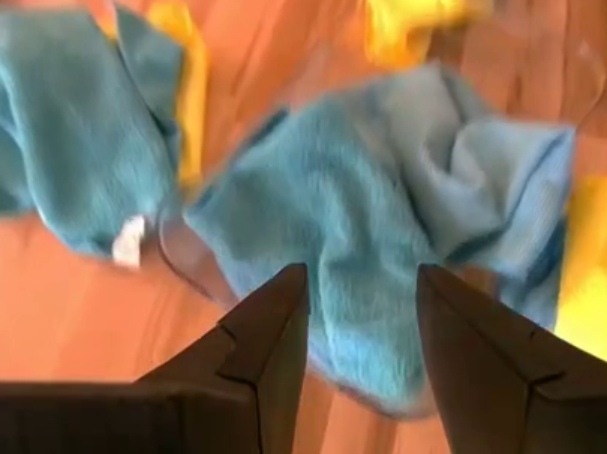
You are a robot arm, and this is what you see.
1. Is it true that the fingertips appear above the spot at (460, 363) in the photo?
yes
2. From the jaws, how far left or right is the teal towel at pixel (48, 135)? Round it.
left by 19 cm
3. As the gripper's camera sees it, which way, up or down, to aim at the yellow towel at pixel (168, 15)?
up
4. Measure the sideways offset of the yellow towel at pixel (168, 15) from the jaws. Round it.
left by 13 cm
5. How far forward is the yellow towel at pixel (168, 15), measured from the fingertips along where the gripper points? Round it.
31 cm
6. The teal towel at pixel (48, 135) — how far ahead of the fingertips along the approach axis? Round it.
22 cm
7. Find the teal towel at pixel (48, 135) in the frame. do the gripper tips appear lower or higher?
lower
